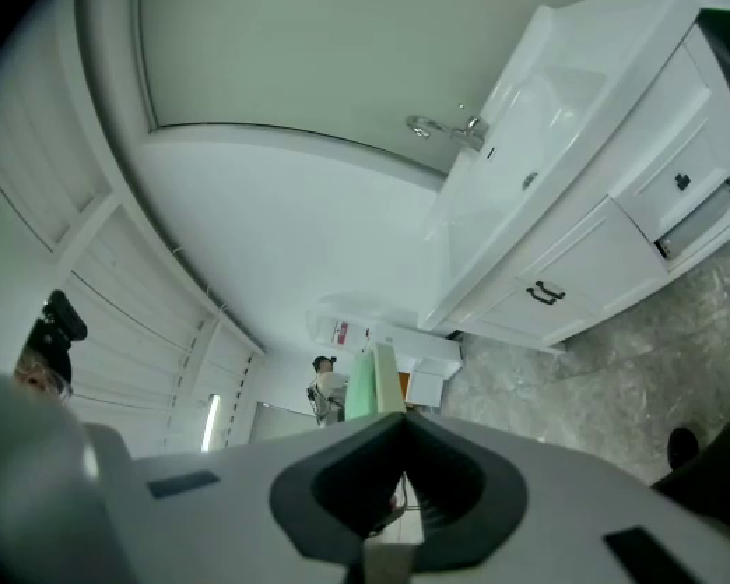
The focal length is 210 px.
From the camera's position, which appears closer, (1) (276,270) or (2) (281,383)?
(1) (276,270)

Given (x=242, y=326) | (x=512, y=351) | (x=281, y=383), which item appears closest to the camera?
(x=512, y=351)

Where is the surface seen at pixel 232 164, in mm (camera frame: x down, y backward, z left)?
(-630, -915, 666)

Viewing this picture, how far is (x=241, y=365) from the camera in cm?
371.9

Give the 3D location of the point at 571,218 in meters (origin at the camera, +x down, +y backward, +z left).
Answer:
(-0.151, -0.280, -0.381)

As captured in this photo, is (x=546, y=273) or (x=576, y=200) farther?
(x=546, y=273)

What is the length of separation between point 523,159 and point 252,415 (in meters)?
4.985

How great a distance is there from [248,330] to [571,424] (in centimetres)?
393.8

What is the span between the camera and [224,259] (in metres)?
1.661

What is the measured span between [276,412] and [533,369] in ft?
14.505

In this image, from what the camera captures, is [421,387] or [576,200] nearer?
[576,200]

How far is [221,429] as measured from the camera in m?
3.089

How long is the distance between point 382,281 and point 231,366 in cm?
342.9

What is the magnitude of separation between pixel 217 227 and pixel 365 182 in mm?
1129

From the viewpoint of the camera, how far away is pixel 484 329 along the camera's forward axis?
2.288 feet

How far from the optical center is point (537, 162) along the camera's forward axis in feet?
1.472

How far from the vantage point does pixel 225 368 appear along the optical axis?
10.481ft

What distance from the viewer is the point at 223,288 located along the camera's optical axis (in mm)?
2161

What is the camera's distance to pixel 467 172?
0.652 m

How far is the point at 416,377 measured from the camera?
187.0 centimetres

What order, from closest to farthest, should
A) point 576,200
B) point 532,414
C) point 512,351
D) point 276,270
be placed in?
point 576,200, point 532,414, point 512,351, point 276,270

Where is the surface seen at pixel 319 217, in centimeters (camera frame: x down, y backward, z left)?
(-38.7, -108.7, 24.0)

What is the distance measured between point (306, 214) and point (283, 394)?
3794 mm
